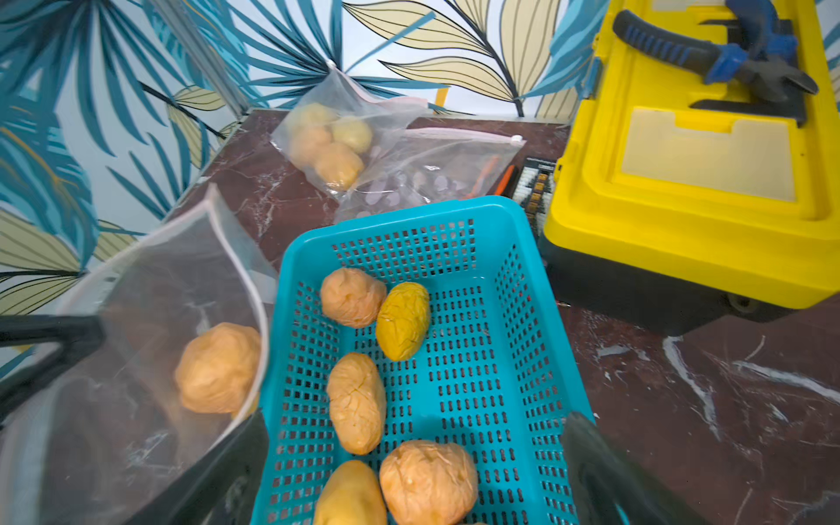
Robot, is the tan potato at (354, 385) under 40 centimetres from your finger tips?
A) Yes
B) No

A)

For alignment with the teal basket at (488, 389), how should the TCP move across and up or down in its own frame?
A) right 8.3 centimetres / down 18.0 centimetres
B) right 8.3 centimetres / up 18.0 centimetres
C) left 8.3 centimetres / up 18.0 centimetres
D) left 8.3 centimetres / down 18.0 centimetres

A)

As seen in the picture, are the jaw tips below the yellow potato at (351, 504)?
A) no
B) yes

A)

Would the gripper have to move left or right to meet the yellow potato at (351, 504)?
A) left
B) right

A)

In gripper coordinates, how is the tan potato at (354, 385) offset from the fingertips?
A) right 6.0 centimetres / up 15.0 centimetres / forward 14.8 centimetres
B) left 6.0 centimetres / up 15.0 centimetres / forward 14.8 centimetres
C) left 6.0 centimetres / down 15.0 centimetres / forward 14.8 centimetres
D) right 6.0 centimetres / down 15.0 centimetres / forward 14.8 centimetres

C)

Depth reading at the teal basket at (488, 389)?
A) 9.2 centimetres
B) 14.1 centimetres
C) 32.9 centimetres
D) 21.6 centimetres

C)

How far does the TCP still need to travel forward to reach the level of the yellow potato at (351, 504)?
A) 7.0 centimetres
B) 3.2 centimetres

A)

